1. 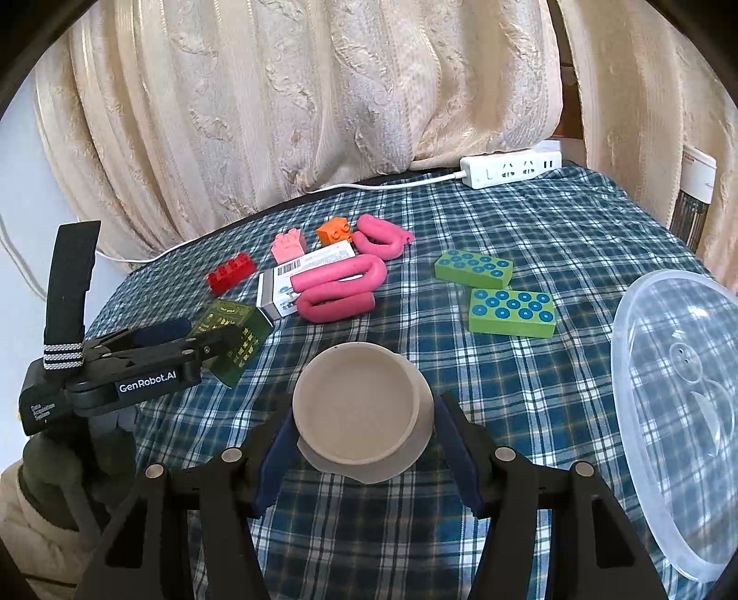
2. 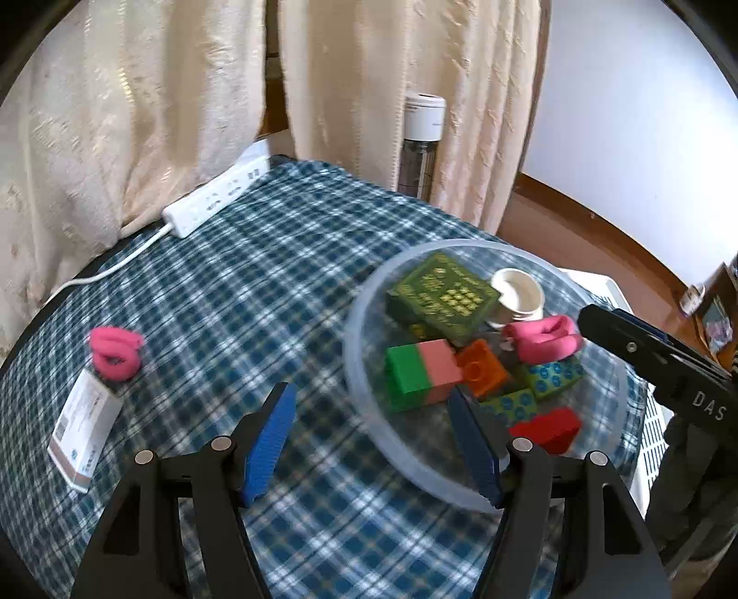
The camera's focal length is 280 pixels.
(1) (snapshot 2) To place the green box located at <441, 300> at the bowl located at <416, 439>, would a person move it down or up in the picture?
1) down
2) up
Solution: 1
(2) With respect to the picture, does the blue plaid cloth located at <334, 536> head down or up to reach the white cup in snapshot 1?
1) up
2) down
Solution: 1
